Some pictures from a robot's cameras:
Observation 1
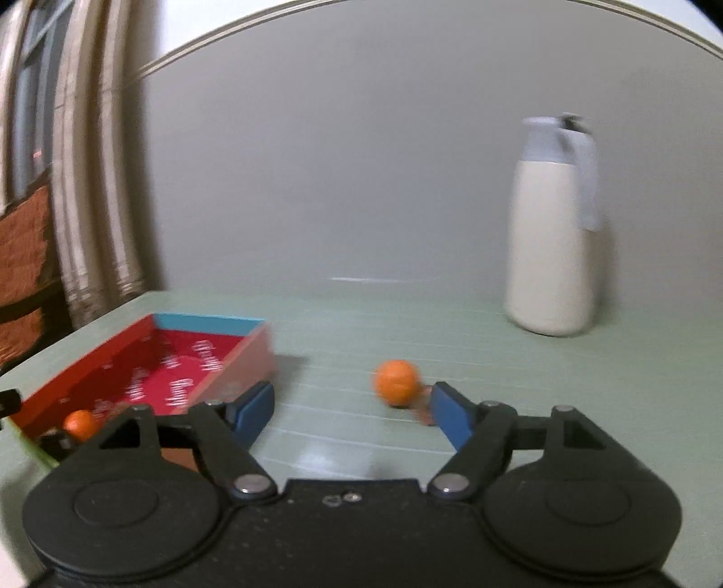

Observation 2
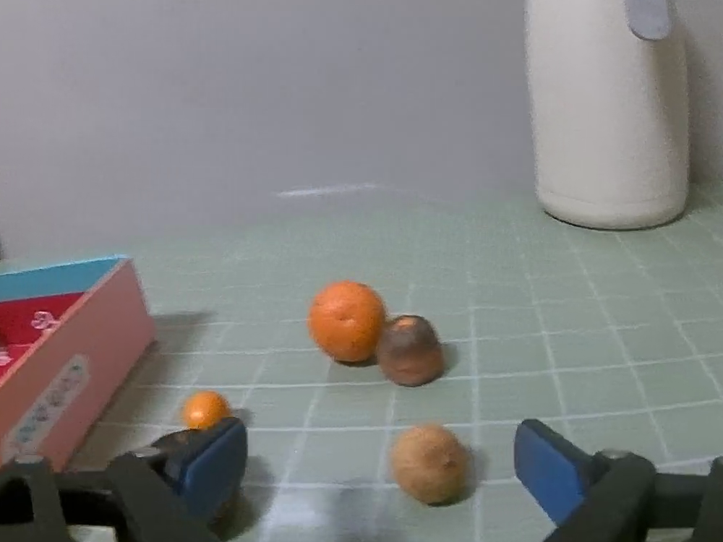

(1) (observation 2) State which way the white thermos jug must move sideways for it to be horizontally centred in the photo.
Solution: left
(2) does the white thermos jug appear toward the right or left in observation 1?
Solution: right
